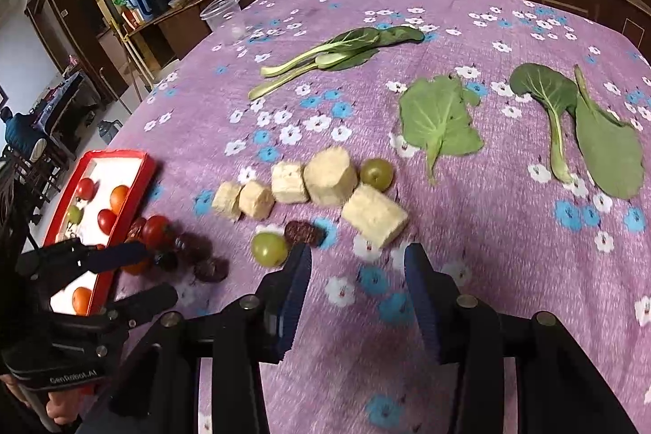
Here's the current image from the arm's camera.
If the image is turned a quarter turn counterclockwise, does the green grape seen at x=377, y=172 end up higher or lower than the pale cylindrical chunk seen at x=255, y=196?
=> Higher.
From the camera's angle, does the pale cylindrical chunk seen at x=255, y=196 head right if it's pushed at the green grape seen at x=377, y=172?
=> Yes.
